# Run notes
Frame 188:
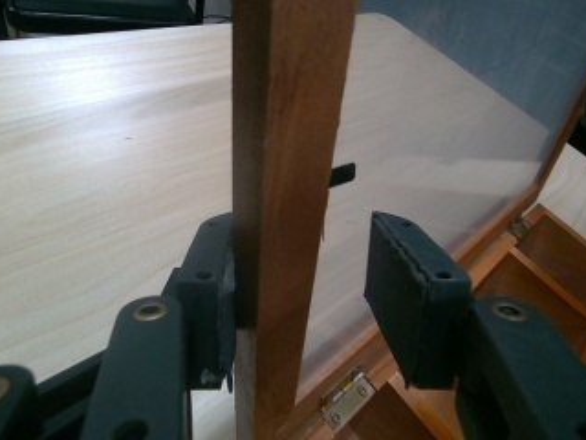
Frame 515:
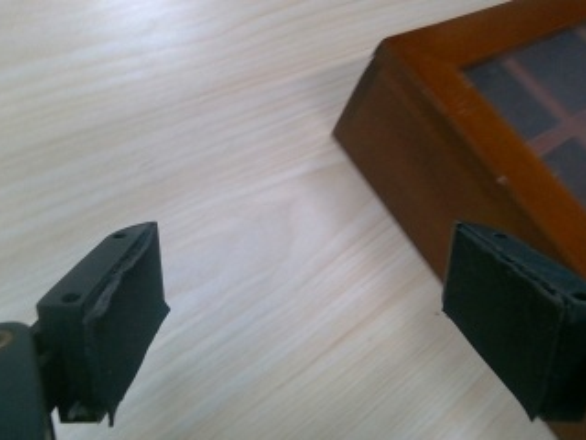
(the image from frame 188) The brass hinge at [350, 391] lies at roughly 16cm from the camera.
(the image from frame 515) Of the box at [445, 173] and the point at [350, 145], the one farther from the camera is the point at [350, 145].
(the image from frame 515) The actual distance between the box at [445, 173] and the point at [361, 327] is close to 7cm.
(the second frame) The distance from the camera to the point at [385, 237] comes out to 19cm.
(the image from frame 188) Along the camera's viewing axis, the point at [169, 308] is 7cm out.
